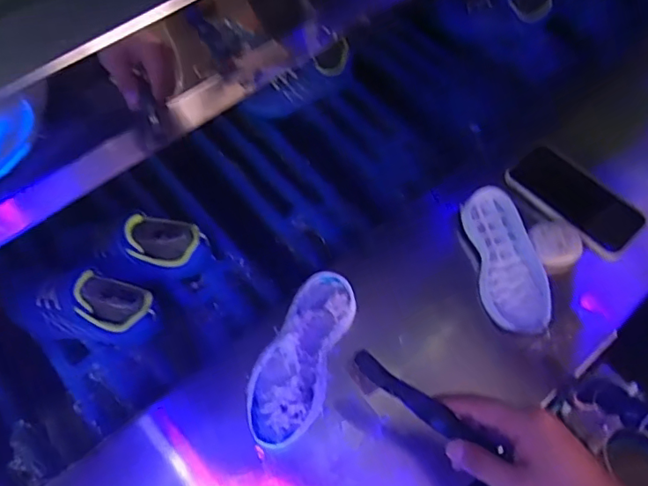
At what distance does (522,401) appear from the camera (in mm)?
534

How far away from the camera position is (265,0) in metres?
0.924

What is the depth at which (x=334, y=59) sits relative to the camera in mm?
707

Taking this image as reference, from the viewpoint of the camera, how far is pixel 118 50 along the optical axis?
574mm

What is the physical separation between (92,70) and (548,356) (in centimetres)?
65.1

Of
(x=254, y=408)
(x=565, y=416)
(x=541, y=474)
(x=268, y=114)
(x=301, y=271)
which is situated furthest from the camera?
(x=268, y=114)

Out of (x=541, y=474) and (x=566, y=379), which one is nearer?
(x=541, y=474)

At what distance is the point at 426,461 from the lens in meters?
0.539

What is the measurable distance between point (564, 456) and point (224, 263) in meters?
0.391

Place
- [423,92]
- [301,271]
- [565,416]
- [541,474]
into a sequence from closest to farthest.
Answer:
[541,474], [565,416], [301,271], [423,92]

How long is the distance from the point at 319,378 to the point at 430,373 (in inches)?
5.99

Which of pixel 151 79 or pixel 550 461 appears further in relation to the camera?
pixel 151 79

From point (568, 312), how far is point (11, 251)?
629 millimetres

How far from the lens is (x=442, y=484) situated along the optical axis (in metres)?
0.527

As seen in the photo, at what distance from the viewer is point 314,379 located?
495 mm

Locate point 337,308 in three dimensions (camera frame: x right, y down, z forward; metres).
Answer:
(0.013, 0.065, 0.521)

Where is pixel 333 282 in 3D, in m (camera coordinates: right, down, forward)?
(0.010, 0.040, 0.545)

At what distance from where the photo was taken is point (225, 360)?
57.3 centimetres

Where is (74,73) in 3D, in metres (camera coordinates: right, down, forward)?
(-0.328, -0.223, 0.695)

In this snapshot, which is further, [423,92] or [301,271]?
[423,92]

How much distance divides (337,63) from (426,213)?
0.808 feet

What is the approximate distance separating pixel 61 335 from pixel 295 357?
26.0 cm

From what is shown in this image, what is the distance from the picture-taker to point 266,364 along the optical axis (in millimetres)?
506
